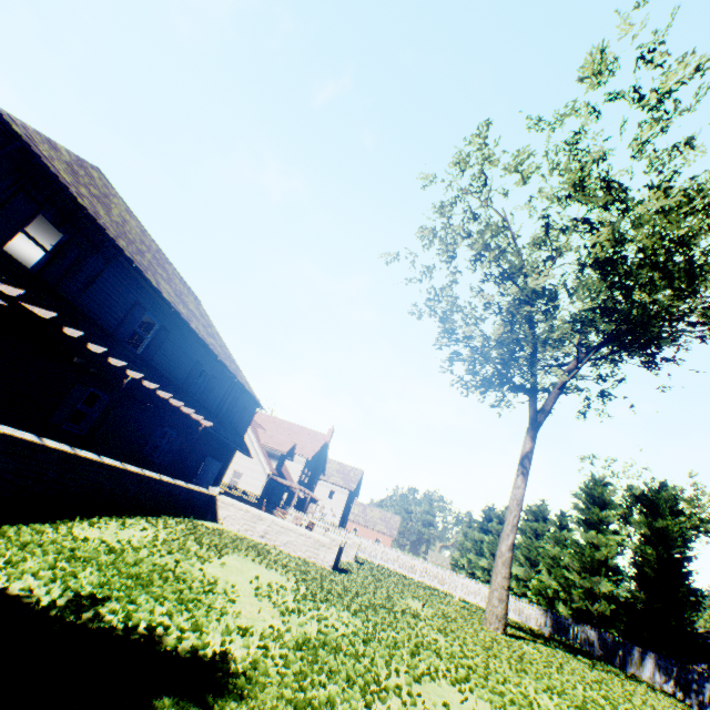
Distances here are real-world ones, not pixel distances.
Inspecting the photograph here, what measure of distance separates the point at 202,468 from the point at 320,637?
17.9 meters

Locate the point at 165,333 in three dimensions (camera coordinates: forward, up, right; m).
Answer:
(15.70, 0.96, -8.37)

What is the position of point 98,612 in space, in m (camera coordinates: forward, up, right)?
(4.48, -3.26, -3.24)

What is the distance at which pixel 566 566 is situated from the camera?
3422cm

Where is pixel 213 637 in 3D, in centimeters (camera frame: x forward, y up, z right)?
(489, -389, -195)

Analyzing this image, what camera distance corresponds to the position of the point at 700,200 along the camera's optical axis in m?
12.5

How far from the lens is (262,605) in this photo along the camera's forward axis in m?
6.46

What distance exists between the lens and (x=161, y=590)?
558 cm

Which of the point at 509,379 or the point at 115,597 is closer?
the point at 115,597

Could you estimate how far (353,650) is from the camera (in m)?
5.81

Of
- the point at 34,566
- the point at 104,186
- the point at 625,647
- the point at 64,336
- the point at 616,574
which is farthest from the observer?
the point at 616,574

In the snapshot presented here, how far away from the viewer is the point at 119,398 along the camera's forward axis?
34.1ft

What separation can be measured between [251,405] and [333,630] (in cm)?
2009

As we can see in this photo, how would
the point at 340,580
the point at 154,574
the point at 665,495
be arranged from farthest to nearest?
the point at 665,495
the point at 340,580
the point at 154,574

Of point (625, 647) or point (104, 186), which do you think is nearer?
point (104, 186)

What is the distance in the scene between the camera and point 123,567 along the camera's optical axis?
19.1 ft

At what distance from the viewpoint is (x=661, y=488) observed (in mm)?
26078

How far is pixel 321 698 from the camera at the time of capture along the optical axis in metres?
4.30

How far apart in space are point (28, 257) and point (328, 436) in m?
37.0

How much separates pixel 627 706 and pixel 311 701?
9819mm

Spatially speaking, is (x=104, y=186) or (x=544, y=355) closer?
(x=104, y=186)

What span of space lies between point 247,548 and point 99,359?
21.3ft

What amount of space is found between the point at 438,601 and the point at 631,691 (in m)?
6.83
